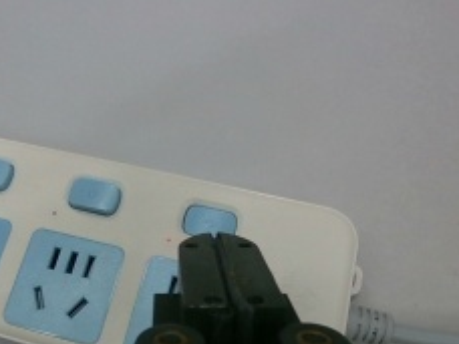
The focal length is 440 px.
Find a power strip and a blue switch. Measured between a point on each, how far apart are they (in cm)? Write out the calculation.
Power strip: pixel (33, 234), depth ≈ 15.3 cm
Blue switch: pixel (95, 198), depth ≈ 15.4 cm
Offset across the image ≈ 2.5 cm
Depth offset = 15.4 − 15.3 = 0.1 cm
Total distance = √(offset across the image² + depth offset²) = √(2.5² + 0.1²) = 2.5 cm
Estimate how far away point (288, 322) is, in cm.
8.0
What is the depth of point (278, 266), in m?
0.144
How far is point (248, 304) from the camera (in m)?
0.079
